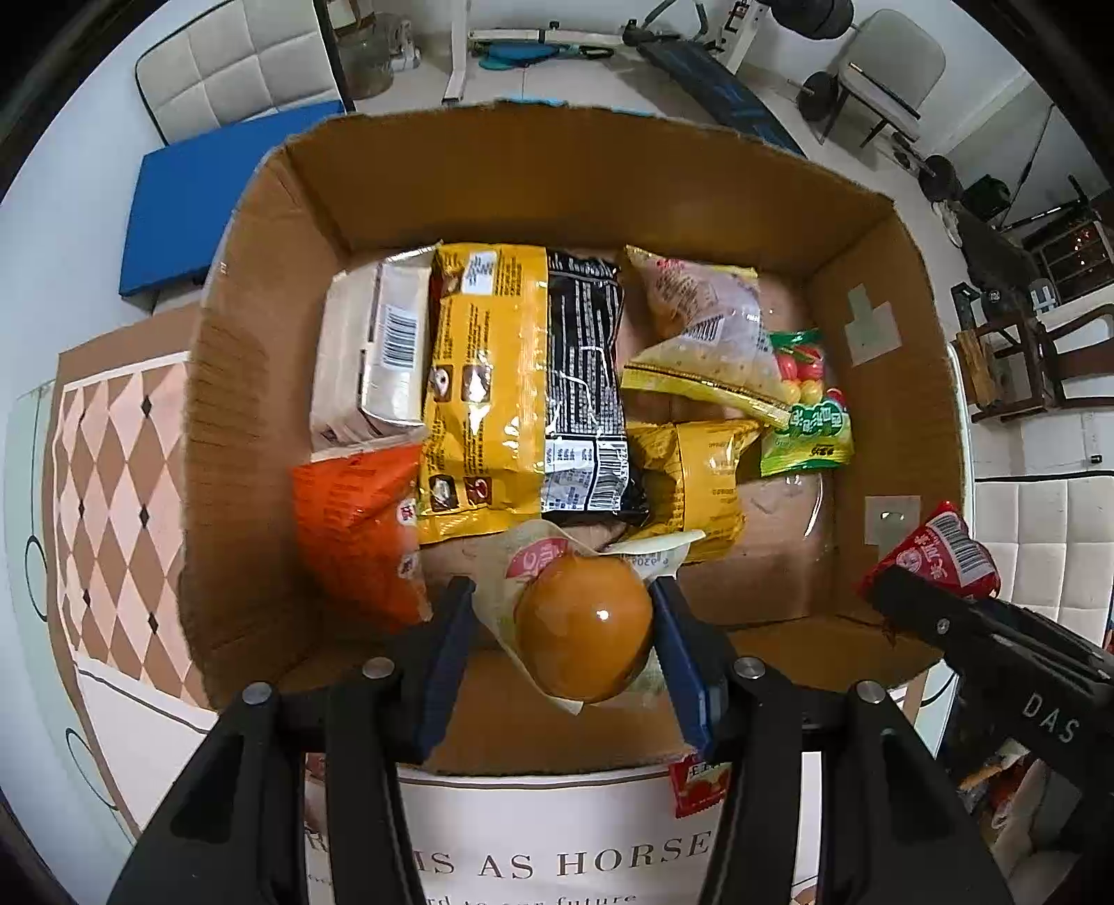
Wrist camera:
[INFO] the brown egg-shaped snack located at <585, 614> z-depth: 4 inches
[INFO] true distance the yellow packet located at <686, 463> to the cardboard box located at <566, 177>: 6 inches
